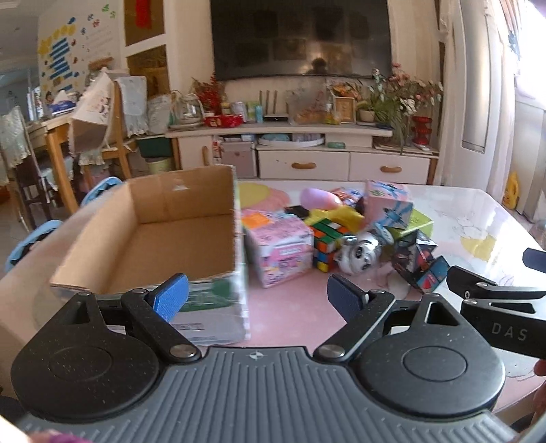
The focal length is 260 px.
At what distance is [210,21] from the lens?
4.310ft

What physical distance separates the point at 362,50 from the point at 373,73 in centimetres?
16.7

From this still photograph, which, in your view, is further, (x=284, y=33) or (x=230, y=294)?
(x=284, y=33)

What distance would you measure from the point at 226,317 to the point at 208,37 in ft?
5.852

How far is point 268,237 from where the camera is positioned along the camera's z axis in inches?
11.06

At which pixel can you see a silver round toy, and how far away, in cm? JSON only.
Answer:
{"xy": [359, 252], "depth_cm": 27.5}

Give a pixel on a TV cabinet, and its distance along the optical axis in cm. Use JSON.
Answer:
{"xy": [307, 159], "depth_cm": 136.0}

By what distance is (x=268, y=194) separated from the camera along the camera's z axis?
51.0 cm

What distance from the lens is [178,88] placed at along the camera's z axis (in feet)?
5.164

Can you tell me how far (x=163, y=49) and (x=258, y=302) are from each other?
189.9cm

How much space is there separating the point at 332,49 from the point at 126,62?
1526 millimetres

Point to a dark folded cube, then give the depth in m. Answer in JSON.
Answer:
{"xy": [418, 264], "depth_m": 0.251}

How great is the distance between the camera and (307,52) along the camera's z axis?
131.0cm

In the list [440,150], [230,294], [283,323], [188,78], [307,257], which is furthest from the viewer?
[188,78]

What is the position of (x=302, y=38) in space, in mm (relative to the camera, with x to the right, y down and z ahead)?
(263, -1118, 1269)

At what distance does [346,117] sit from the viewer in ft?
4.426

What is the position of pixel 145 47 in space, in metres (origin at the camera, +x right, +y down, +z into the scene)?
(-0.852, -1.285, 1.445)

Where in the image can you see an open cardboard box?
(113, 258)

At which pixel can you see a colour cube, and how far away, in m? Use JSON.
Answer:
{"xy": [325, 244], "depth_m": 0.291}

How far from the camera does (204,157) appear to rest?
4.827 feet

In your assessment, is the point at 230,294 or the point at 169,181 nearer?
the point at 230,294

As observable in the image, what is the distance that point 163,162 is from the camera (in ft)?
5.140

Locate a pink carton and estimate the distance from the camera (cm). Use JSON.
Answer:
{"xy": [280, 246], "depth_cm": 27.9}
